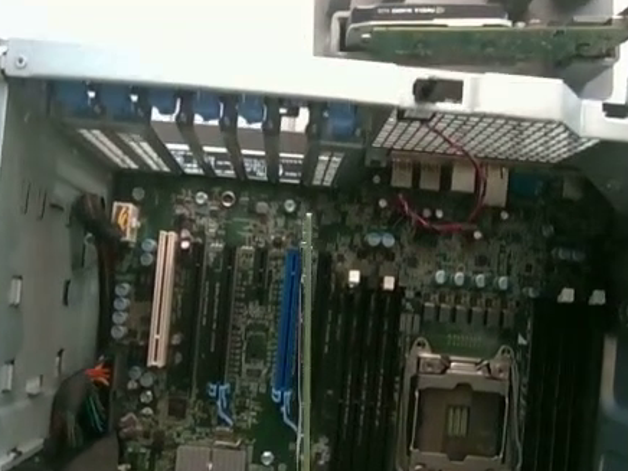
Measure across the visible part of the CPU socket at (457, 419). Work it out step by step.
Actual size ~ 7.6 cm
Opposite edges: (399, 413), (514, 425)
Apparent size = sqrt((514 - 399)**2 + (425 - 413)**2) = 116 px
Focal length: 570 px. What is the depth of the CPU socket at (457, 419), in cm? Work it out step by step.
Distance = focal length * actual size / apparent size = 570 * 7.6 / 116 = 37.3 cm
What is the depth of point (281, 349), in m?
0.363
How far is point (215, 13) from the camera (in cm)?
39.4
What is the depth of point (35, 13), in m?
0.393
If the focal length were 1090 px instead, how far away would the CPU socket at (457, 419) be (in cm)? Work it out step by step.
Distance = focal length * actual size / apparent size = 1090 * 7.6 / 116 = 71.4 cm
